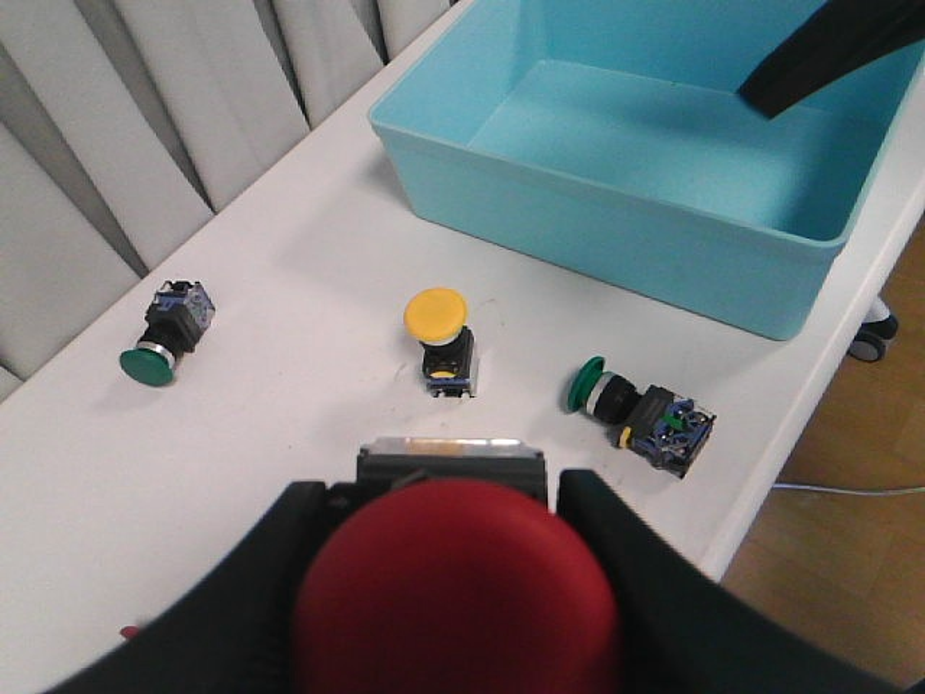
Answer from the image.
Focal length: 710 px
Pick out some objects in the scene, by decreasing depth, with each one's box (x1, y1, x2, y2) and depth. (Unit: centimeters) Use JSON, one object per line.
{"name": "black caster wheel", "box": [848, 314, 899, 363], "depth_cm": 122.9}
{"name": "light blue plastic bin", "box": [370, 0, 922, 340], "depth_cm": 56.9}
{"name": "gray curtain", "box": [0, 0, 451, 399], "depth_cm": 49.9}
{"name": "green push button", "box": [120, 348, 173, 386], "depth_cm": 48.5}
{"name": "green push button", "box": [567, 356, 604, 412], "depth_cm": 41.4}
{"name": "yellow push button", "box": [403, 288, 467, 346], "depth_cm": 40.8}

